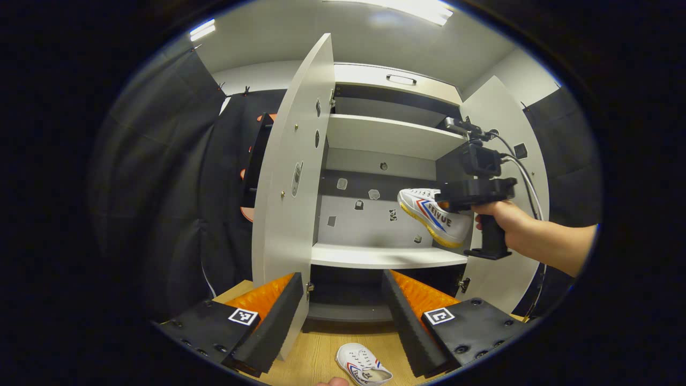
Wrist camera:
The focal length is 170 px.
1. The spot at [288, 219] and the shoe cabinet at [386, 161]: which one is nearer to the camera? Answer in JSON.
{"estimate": "spot at [288, 219]"}
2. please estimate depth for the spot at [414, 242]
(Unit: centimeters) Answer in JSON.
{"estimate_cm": 63.7}
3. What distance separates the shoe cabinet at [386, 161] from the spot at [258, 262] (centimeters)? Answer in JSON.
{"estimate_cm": 65.1}
